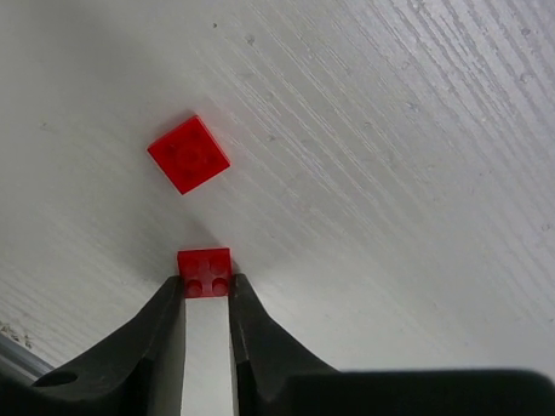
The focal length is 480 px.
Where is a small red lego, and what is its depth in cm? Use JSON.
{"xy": [187, 153], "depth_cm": 12.7}
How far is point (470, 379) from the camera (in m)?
0.034
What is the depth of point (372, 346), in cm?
16.3
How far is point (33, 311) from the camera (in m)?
0.157
